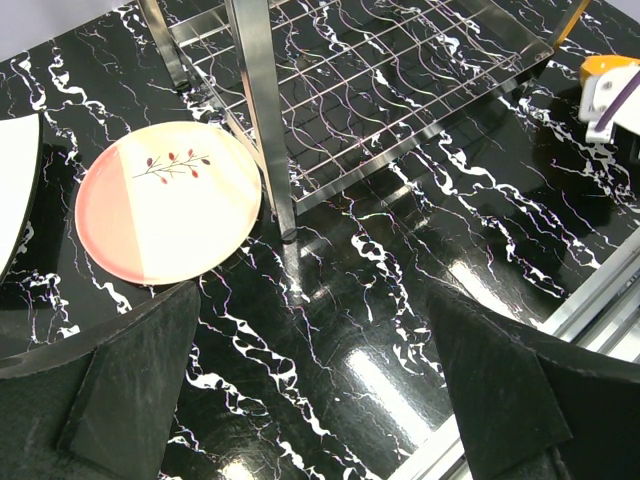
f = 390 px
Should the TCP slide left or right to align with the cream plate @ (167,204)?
left

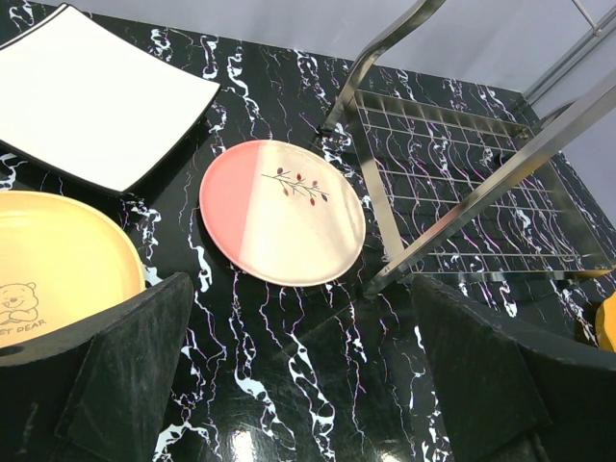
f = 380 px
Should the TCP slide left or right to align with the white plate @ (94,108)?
left

